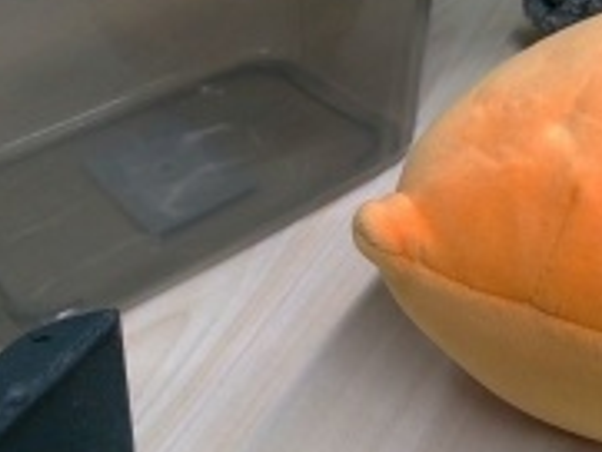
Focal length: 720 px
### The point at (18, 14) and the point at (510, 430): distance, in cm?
17.1 cm

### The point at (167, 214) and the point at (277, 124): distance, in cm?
4.9 cm

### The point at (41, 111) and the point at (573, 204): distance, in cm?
14.0 cm

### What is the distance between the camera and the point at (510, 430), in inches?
8.0 in

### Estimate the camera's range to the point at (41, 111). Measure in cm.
20.4 cm

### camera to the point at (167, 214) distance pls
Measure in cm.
24.9 cm

